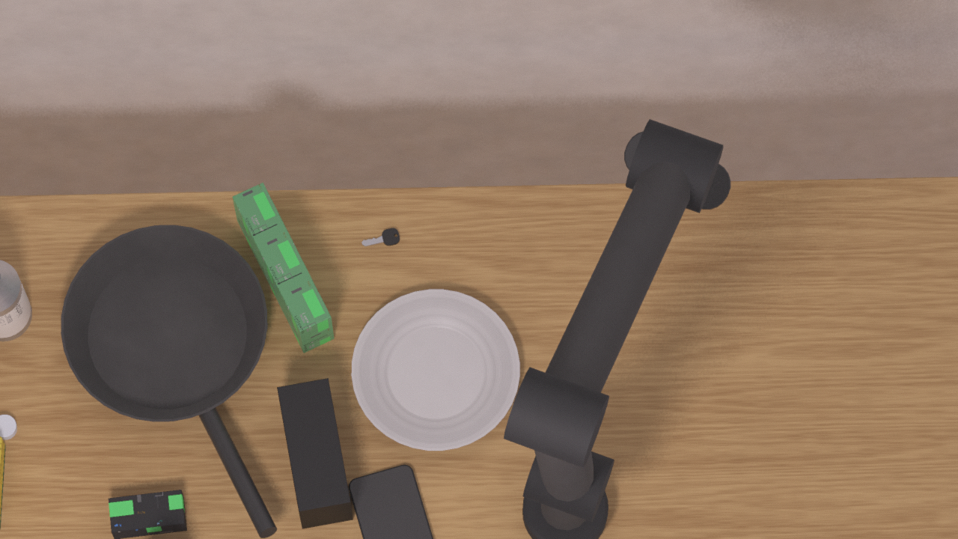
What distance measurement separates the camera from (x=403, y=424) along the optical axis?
12.509 ft

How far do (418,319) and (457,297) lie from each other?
0.052 metres

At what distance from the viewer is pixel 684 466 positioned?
12.497 ft

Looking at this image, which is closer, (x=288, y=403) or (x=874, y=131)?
(x=288, y=403)

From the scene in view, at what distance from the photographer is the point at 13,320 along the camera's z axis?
379.8 cm

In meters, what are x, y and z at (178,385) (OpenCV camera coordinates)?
(-0.350, 0.136, 3.835)

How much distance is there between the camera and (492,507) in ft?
12.445

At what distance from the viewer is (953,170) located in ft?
14.572

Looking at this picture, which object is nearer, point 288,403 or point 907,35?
point 288,403

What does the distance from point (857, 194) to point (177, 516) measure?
0.891 m

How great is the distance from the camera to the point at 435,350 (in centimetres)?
384.9

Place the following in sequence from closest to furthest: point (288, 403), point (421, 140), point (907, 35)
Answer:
point (288, 403) < point (907, 35) < point (421, 140)

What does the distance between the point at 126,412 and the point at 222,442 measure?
120 mm

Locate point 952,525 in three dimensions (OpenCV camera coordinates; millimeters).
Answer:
(544, 295, 3787)

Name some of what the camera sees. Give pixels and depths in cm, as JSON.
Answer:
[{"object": "box", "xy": [315, 454], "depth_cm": 372.6}, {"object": "key", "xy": [385, 238], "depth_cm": 389.3}]

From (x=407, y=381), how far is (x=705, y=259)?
0.382m

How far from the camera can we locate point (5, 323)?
3.794m

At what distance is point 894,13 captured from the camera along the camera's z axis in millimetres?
3920
